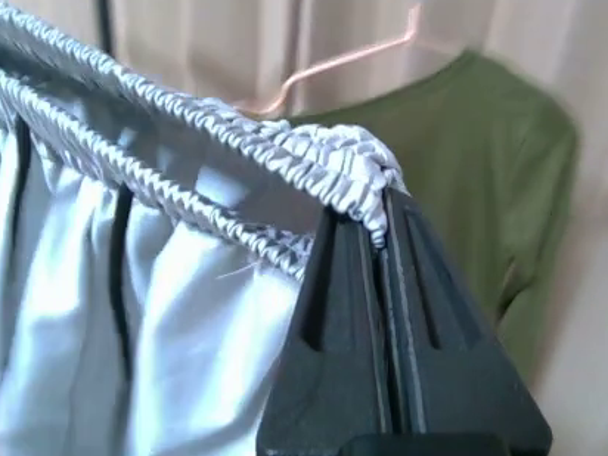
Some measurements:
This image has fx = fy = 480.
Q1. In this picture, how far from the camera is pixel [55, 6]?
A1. ~0.734 m.

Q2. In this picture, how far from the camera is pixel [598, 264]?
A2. ~0.594 m.

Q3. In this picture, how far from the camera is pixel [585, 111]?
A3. ~0.516 m.

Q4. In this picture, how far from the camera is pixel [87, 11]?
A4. ~0.711 m.

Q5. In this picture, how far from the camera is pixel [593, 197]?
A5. ~0.557 m.

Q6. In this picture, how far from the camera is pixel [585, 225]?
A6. ~0.577 m.

